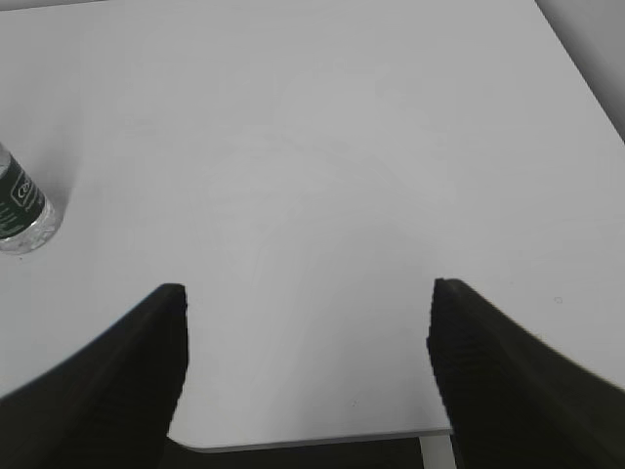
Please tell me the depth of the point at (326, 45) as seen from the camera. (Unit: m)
0.571m
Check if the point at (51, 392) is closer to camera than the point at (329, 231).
Yep
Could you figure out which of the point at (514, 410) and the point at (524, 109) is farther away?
The point at (524, 109)
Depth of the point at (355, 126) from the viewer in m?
0.488m
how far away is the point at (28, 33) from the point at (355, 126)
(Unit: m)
0.451m
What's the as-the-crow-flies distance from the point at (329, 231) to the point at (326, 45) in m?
0.267m
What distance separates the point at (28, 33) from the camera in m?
0.618m
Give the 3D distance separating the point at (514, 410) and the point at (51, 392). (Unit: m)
0.073m
